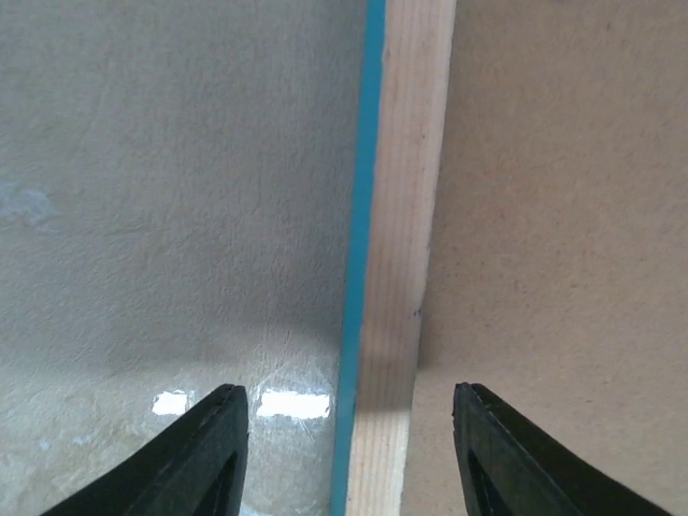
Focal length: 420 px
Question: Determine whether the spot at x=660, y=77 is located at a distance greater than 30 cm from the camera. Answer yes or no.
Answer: No

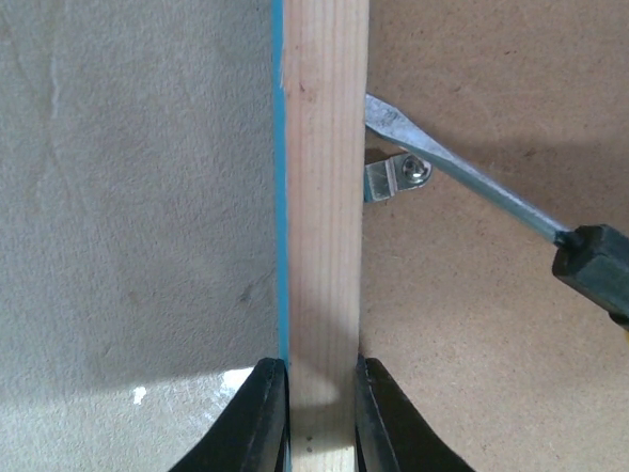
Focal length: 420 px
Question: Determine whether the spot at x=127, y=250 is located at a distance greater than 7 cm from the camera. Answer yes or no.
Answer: Yes

